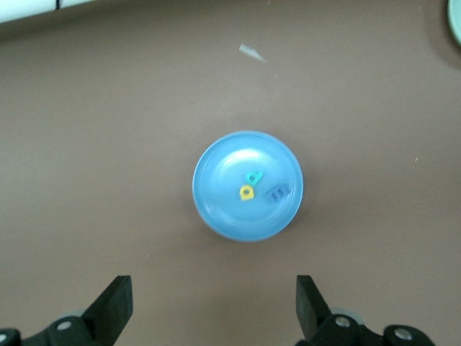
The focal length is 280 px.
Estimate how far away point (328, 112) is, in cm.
50.0
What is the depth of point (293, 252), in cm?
53.3
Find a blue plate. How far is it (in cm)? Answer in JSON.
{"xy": [247, 183], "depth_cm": 51.4}
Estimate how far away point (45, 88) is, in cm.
51.8
